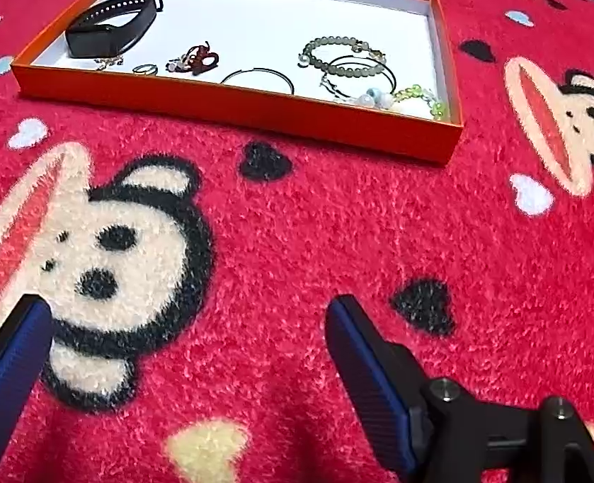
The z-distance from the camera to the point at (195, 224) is 20.9 cm.
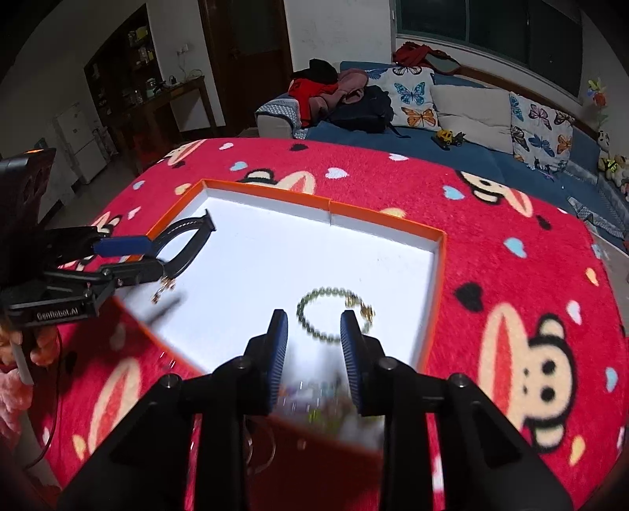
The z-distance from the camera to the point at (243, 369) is 7.4 cm.
